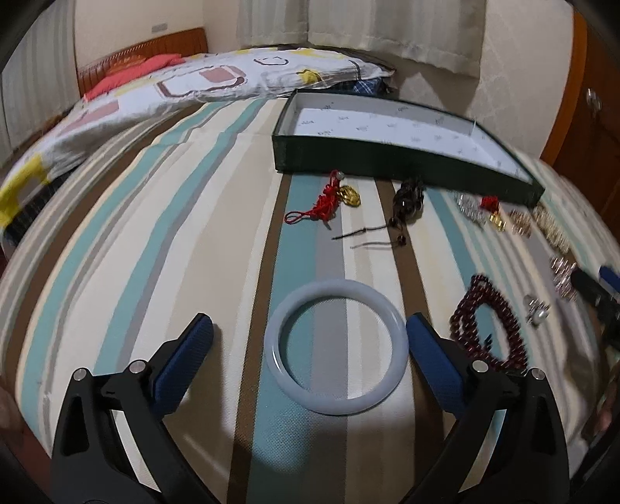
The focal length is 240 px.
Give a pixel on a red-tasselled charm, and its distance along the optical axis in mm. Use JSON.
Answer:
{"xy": [329, 197], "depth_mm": 173}

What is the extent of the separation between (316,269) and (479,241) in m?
0.140

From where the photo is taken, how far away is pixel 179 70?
659mm

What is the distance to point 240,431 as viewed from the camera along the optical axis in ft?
0.265

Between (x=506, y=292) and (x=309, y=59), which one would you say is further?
(x=309, y=59)

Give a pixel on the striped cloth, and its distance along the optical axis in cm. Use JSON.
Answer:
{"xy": [155, 248], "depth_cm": 14.5}

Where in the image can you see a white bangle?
(336, 347)

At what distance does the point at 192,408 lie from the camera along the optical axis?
85 millimetres

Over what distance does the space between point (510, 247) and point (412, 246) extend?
0.112 metres

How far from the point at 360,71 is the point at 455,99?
1.314ft

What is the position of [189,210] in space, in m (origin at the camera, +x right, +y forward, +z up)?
(-0.096, 0.171, 0.032)

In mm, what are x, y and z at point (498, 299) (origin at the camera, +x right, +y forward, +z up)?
(122, 118, -32)

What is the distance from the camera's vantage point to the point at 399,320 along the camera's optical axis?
0.119m

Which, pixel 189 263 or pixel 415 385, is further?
pixel 189 263

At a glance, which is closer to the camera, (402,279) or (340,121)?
(402,279)

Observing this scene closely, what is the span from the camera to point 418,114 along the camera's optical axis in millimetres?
329

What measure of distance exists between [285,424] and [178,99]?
63.4 cm

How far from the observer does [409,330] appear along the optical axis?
0.111 m

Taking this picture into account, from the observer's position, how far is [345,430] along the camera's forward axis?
8.3cm

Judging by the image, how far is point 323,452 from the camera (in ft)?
0.250
